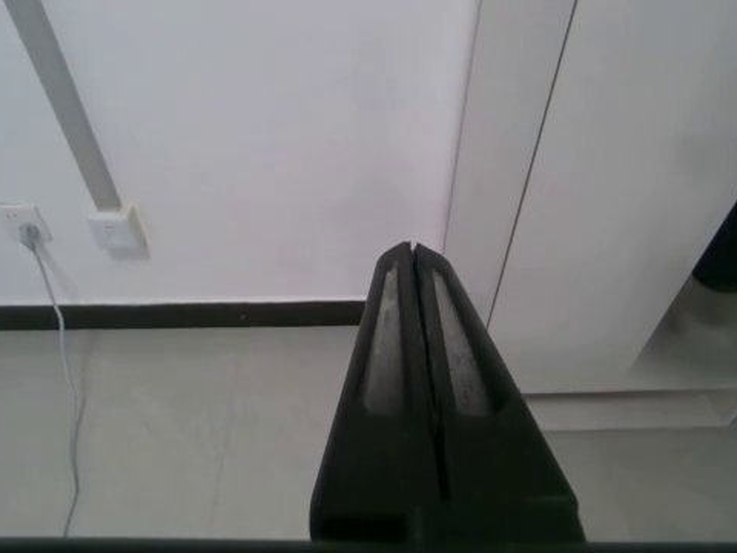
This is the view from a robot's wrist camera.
- farther one between point x=148, y=218 and point x=619, y=361: point x=148, y=218
- point x=561, y=297 depth estimate: 55.9 centimeters
- distant one of point x=684, y=56, point x=59, y=427: point x=59, y=427
- depth at point x=306, y=473: 74.2 centimeters
